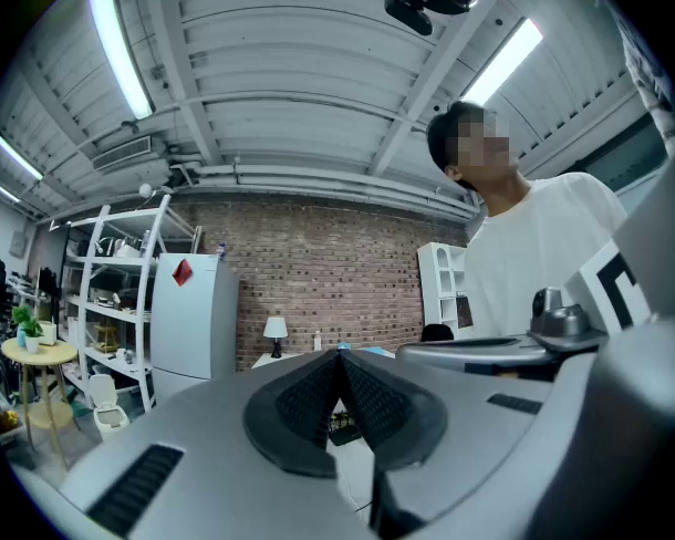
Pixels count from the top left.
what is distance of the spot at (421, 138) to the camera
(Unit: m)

1.474 metres

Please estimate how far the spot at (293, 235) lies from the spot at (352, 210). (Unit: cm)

81.0 centimetres

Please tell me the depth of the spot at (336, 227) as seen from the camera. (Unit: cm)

194.9 centimetres

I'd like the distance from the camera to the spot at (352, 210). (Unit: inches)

80.9 inches

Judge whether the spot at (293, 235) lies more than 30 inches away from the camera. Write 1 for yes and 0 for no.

1

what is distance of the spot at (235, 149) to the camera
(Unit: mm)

1533 millimetres

